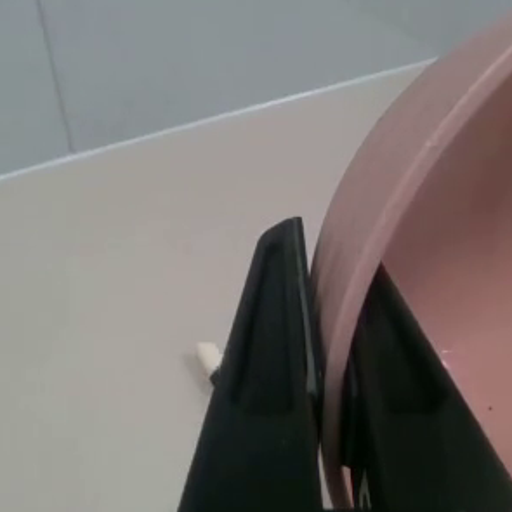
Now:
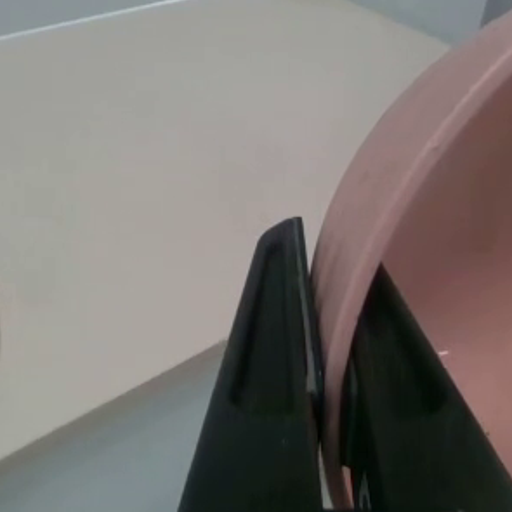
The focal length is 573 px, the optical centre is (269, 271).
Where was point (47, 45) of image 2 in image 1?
[228, 131]
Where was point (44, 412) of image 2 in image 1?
out of view
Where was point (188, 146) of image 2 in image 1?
hidden
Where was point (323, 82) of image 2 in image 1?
out of view
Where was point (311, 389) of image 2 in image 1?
on the gripper
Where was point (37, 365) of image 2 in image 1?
out of view
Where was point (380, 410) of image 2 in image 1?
on the gripper
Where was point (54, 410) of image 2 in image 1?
out of view
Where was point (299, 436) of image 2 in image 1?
on the gripper
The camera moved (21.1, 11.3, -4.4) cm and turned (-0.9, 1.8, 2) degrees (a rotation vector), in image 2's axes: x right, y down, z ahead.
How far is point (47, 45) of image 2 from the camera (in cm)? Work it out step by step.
Same point in image 1: (228, 131)
Lens distortion: small
Without the rotation = (228, 131) rotated by (0.9, -1.8, -2) degrees = (205, 123)
Shift in x = 205 - 47 = 158 px
Pixels from centre = 205 - 269 = -64 px
Depth = (focal length * move right - pixels from centre * move ahead) / shift = (573 * 21.1 - (-64) * (-4.4)) / 158 = (12090.3 - 281.6) / 158 = 11808.7 / 158 = 74.7 cm
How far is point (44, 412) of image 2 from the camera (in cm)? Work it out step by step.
Same point in image 1: out of view, so can't triangulate
Depth by eye: about 33.9 cm
